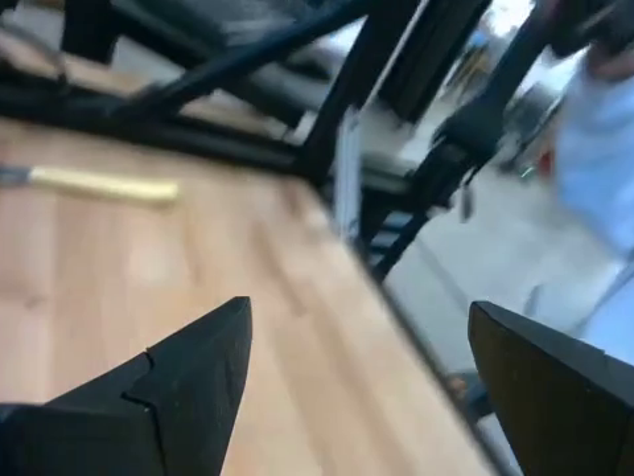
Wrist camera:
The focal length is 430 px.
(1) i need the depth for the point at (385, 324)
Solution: 386 millimeters
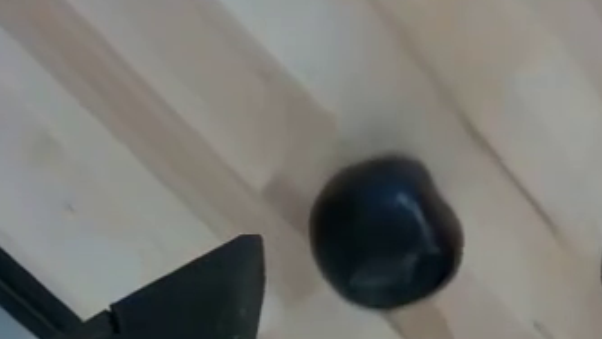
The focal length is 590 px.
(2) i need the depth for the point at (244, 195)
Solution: 253 millimeters
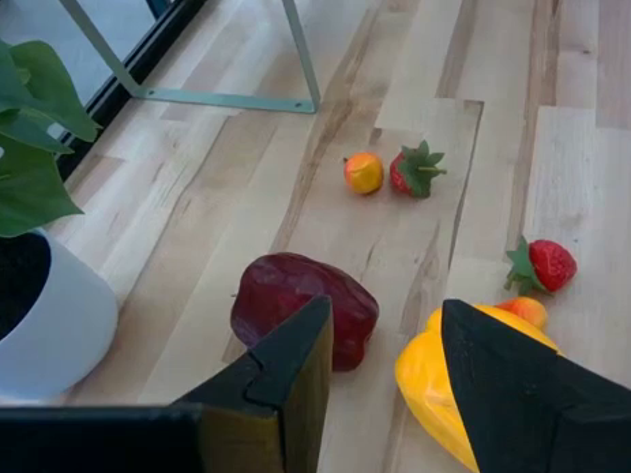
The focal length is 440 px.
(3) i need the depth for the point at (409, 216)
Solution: 321 millimeters
